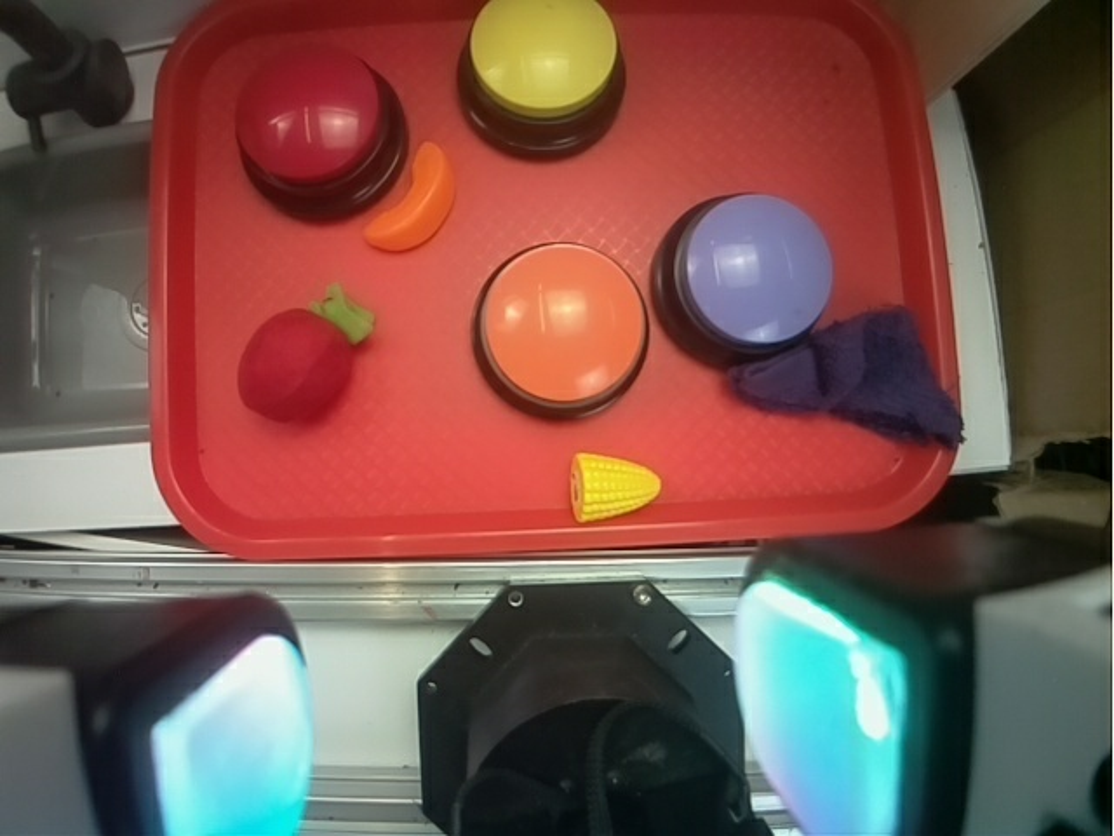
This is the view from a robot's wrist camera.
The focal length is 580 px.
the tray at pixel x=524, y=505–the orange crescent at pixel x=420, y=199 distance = 16.0 cm
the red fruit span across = 4.5 cm
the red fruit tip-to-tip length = 6.9 cm
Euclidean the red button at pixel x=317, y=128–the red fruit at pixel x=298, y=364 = 11.2 cm
